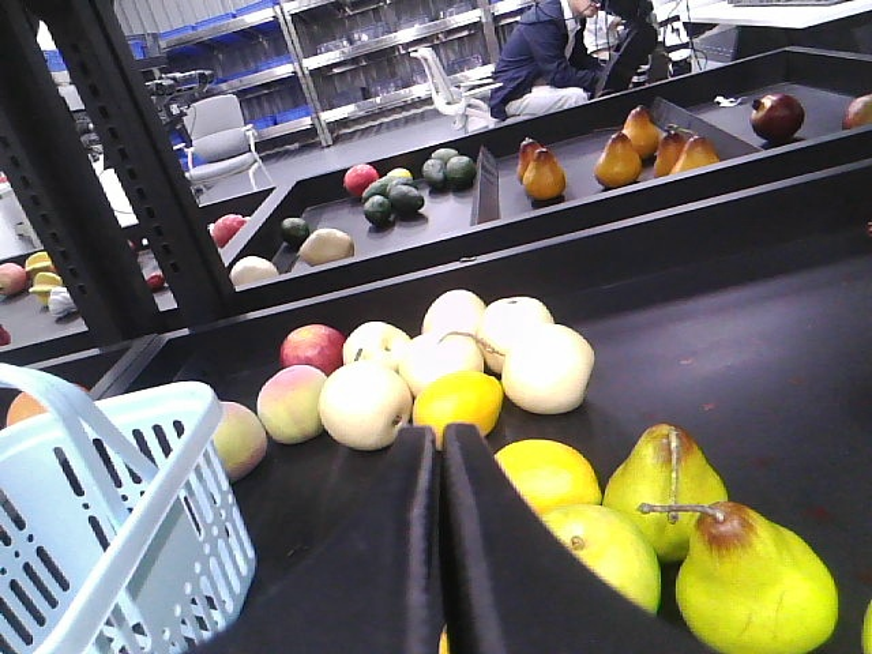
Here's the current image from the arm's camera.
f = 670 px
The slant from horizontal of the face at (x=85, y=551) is 86 degrees.
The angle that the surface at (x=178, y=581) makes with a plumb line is 7 degrees.
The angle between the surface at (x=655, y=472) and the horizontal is 46 degrees.
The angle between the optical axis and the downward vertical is 65 degrees.
